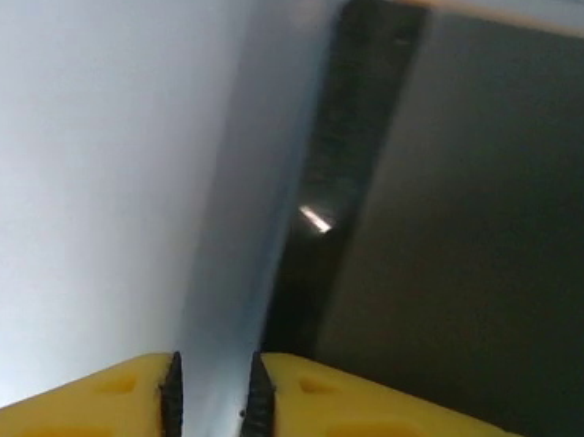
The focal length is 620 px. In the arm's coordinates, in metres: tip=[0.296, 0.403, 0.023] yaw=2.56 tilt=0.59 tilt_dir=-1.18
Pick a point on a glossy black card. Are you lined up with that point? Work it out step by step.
Glossy black card: pixel (532, 267)
Where the gripper would land: (229, 375)
Offset right in the picture ≈ 0.041 m
Offset up in the picture ≈ 0.023 m
Picture right, in the arm's axes = (cos(yaw), sin(yaw)) = (cos(2.56), sin(2.56)) = (-0.836, 0.549)
Picture up, in the arm's axes = (-sin(yaw), cos(yaw)) = (-0.549, -0.836)
Move = offset right · picture right + offset up · picture up = 0.041 · (-0.836, 0.549) + 0.023 · (-0.549, -0.836) = (-0.047, 0.003) m
Goal = tip + move = (0.296, 0.403) + (-0.047, 0.003) = (0.249, 0.406) m
Distance to move = √((-0.047)² + 0.003²) = 0.047 m
Lined up (within 0.02 m)? 0.047 ≥ 0.02, so no
